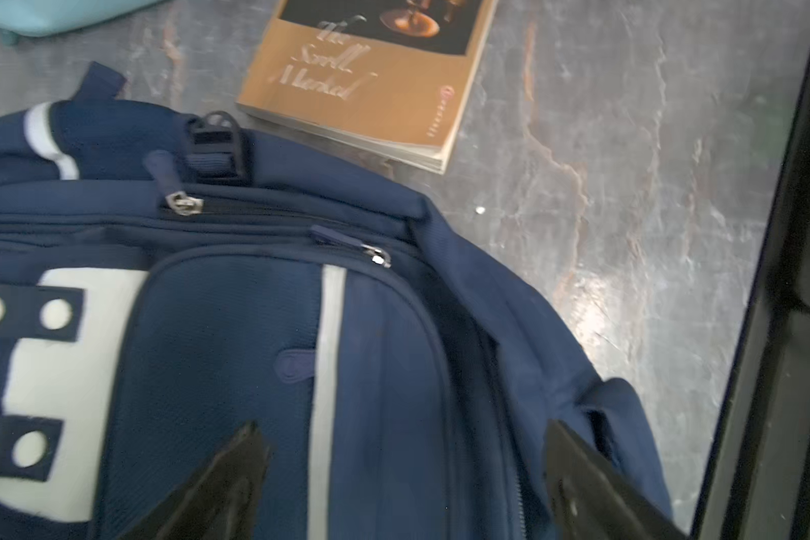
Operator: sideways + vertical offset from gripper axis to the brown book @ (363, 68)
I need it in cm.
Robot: It's 2.4 centimetres left and 8.2 centimetres up in the gripper's frame.
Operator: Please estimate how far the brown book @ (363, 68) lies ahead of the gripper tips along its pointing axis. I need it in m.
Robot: Roughly 0.181 metres ahead of the tips.
